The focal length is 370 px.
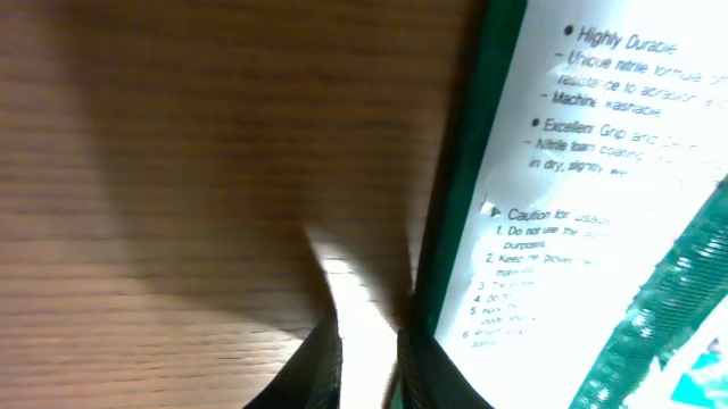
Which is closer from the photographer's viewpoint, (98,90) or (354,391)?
(98,90)

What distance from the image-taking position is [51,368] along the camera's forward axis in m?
0.088

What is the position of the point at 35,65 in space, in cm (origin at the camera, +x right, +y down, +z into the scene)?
(-5.5, -2.3, 6.1)

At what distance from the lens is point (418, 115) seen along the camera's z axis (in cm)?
7.0

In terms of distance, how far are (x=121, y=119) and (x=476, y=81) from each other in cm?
6.5

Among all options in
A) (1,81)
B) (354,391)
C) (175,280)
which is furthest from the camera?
(354,391)

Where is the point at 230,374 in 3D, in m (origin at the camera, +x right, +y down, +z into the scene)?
(-0.037, 0.045, 0.098)

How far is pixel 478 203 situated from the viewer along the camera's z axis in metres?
0.076

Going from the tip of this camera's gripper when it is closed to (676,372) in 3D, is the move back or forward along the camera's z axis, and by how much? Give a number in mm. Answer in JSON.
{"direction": "forward", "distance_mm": 24}

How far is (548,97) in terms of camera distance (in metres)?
0.067

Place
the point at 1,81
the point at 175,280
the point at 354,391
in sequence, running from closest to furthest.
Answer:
the point at 1,81 → the point at 175,280 → the point at 354,391

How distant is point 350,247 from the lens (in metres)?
0.084

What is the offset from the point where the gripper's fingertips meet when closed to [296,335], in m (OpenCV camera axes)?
(-0.017, 0.000, 0.000)

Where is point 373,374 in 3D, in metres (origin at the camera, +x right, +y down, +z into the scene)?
(0.002, 0.049, 0.106)

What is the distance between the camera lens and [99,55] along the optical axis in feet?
0.202

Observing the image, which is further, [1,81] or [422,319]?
[422,319]

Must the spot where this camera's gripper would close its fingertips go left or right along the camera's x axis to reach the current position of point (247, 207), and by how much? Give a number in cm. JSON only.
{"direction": "left", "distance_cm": 2.4}

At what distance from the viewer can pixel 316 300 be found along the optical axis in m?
0.091

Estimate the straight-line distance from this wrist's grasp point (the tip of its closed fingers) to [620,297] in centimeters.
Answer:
6.9

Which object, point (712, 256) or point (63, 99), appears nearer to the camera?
point (63, 99)

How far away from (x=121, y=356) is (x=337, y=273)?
5.8 cm

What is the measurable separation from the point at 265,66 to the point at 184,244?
4.2 centimetres

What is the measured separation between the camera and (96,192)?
0.072 m

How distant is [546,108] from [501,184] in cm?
1.6

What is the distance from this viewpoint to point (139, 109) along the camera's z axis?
6.6 cm

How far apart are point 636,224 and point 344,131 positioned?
71 mm

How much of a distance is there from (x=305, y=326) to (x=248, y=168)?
0.146 feet
